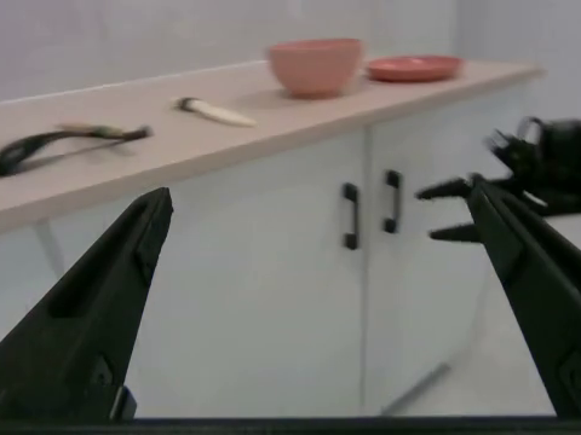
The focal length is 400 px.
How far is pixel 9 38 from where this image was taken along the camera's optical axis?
765mm

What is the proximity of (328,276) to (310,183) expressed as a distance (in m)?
0.160

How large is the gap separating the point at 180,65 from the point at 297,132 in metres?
0.618

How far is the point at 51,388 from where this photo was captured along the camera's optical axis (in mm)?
64

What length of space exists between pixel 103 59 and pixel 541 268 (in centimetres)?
96.8

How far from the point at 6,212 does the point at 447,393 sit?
40.96 inches

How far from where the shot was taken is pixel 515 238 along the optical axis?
0.101 metres

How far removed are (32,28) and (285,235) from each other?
0.683m

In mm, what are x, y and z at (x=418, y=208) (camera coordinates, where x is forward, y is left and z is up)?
(673, -218, 16)

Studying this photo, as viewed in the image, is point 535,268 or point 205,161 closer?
point 535,268

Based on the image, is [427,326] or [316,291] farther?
[427,326]

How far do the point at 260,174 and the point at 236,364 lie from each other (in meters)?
0.274

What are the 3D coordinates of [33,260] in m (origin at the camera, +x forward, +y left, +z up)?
(0.369, 0.239, -0.040)

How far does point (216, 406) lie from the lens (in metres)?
0.559

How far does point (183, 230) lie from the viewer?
44.1 centimetres

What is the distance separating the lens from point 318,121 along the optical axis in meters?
0.493

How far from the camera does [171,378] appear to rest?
501 mm

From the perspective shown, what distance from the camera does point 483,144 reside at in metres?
0.720

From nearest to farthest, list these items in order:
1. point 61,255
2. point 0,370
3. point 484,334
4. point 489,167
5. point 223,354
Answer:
point 0,370, point 61,255, point 223,354, point 489,167, point 484,334

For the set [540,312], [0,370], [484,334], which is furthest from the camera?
[484,334]

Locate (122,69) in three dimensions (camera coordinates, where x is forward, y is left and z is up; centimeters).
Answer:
(89.2, 37.5, 33.2)

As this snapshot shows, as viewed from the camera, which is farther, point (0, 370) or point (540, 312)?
point (540, 312)

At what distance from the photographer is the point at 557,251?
9.5 centimetres
